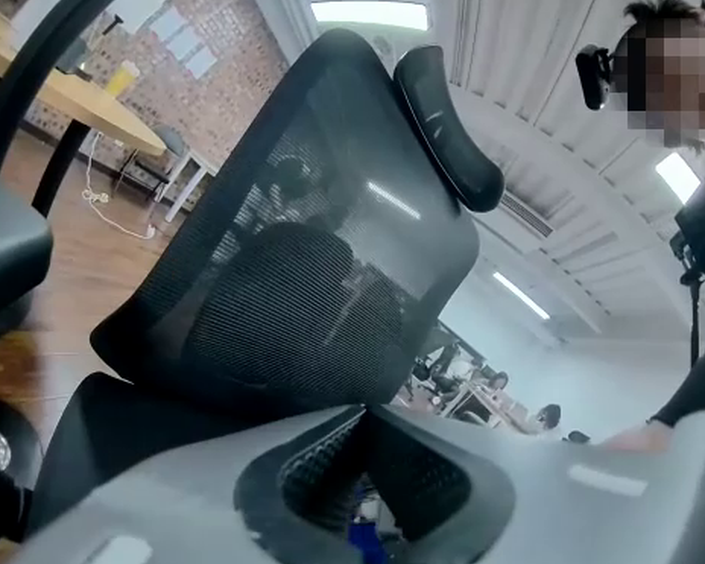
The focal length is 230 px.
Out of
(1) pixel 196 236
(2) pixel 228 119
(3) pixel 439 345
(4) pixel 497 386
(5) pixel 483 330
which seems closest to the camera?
(1) pixel 196 236

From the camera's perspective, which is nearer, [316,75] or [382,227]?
[316,75]

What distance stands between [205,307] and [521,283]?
4271 millimetres

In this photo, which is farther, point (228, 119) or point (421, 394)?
point (421, 394)

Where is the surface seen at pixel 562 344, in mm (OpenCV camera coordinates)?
(3734, 1100, 3116)

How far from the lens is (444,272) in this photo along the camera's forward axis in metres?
0.436

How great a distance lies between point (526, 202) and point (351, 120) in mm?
3080

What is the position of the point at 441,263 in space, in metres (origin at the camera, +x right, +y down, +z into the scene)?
(0.172, -0.036, 0.425)

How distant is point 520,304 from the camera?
139.21 inches

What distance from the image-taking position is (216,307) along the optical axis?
0.216m

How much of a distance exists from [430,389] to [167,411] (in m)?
3.528

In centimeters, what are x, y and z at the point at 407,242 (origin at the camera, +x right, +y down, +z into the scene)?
(9.0, -6.4, 36.2)

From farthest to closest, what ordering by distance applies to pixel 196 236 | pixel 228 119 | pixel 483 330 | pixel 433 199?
pixel 483 330 > pixel 228 119 > pixel 433 199 > pixel 196 236

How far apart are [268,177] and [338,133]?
0.350 ft

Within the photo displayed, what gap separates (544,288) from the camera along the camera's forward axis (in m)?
2.871

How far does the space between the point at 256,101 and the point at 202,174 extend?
1.182 meters

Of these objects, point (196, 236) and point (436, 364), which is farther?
point (436, 364)

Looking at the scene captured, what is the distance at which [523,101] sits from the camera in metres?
1.392

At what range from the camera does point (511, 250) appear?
2877mm

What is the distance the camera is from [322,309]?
295 millimetres

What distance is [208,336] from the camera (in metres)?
0.221

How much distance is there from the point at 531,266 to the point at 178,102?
4851 millimetres

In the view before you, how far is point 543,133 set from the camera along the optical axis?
1482 mm
